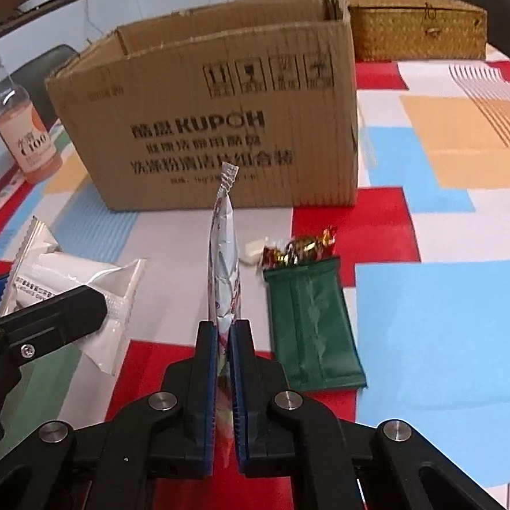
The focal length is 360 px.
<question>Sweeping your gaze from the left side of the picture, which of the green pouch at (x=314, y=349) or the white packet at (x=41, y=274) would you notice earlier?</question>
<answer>the white packet</answer>
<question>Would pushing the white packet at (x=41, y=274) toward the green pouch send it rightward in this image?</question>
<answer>yes</answer>
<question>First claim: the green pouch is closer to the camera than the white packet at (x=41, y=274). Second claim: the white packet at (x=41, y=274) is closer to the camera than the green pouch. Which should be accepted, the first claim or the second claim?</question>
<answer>the second claim</answer>
